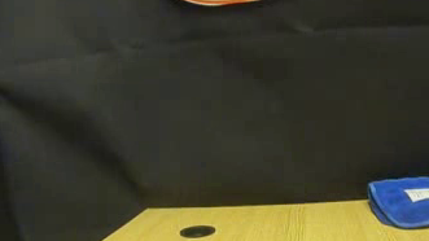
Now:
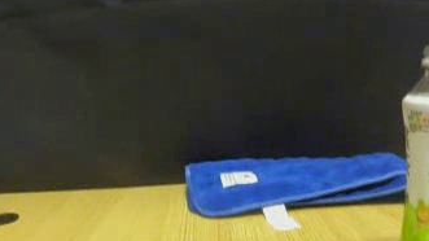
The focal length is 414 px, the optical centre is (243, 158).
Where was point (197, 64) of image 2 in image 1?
[387, 87]
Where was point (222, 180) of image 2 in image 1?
[409, 195]
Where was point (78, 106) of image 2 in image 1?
[273, 125]
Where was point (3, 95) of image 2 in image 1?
[194, 112]
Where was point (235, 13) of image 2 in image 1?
[419, 41]
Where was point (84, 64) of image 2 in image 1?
[280, 85]
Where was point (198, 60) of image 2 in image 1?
[388, 84]
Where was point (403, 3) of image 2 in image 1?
out of view
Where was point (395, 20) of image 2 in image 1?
out of view
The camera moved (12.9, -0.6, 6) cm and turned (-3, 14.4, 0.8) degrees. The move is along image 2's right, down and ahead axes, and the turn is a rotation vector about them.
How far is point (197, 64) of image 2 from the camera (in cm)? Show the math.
Same point in image 1: (387, 87)
Lens distortion: too large to triangulate
Depth ≈ 57.5 cm
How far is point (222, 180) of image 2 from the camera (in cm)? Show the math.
Same point in image 1: (409, 195)
Lens distortion: too large to triangulate
Depth ≈ 57.1 cm
